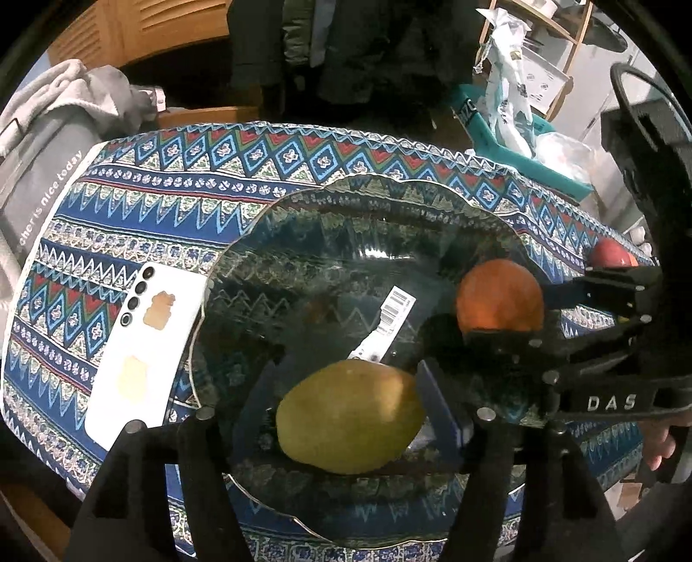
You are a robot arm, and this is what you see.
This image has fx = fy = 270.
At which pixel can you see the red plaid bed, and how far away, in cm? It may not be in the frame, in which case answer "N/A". N/A
